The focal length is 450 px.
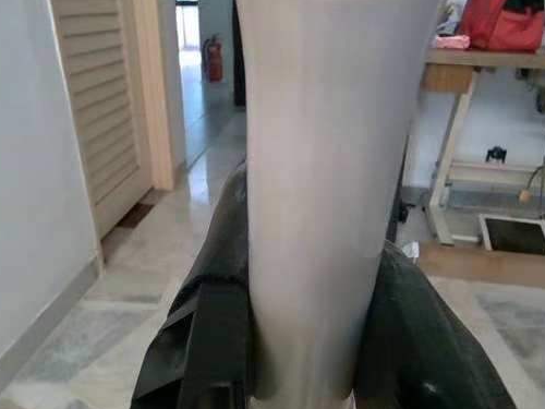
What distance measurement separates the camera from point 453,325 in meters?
0.063

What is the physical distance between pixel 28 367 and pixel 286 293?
127.8 cm

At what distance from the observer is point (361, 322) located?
0.238 ft

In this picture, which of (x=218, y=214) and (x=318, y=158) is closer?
(x=318, y=158)

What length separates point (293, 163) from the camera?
0.192ft

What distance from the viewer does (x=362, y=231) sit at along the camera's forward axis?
2.47 inches

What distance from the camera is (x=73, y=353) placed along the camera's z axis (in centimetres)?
115.0

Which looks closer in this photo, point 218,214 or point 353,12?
point 353,12

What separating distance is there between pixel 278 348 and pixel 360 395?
0.016m

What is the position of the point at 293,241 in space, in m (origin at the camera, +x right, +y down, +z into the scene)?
(0.003, 0.005, 0.063)

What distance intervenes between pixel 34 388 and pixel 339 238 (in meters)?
1.228

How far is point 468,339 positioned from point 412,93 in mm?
35

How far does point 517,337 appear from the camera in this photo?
1.257m

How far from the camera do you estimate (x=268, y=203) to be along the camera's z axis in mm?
63

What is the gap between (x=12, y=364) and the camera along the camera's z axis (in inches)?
41.74

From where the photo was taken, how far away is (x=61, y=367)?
1.110 meters

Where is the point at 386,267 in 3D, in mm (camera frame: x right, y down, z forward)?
(19, 11, 75)

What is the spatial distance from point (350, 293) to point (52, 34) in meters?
1.306

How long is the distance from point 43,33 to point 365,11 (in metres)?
1.267

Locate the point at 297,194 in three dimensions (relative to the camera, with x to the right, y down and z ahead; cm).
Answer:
(0.3, -0.1, 6.0)
